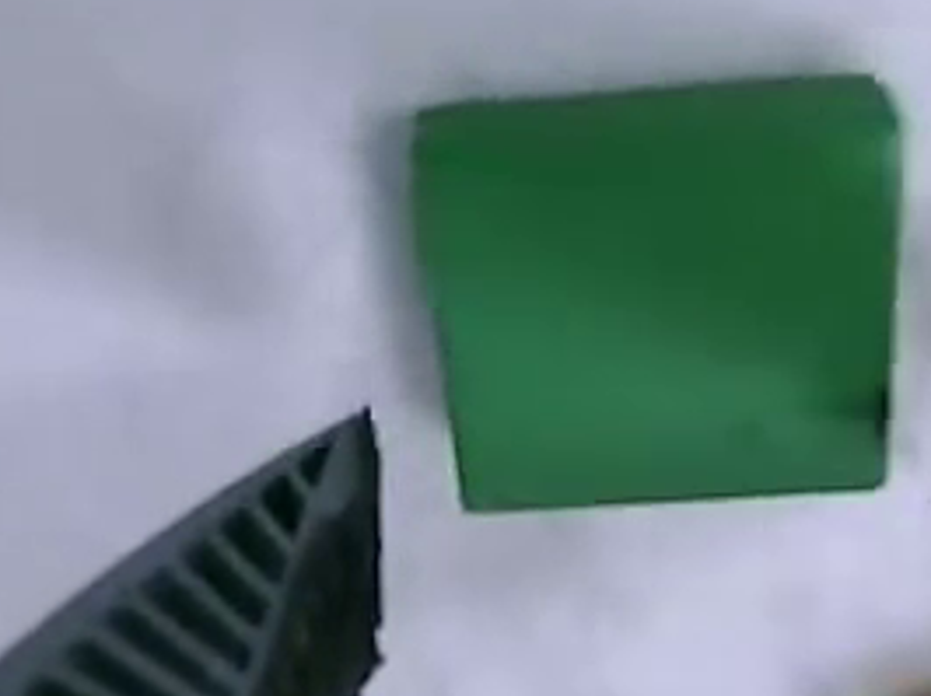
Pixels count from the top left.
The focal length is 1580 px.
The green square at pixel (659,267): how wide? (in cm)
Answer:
4
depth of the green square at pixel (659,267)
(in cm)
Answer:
12
